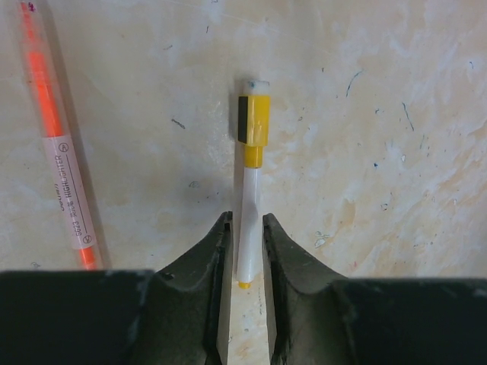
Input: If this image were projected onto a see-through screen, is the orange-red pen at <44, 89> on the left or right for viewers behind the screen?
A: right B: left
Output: A
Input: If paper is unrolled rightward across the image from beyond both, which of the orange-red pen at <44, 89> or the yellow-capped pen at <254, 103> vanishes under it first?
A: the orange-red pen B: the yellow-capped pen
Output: A
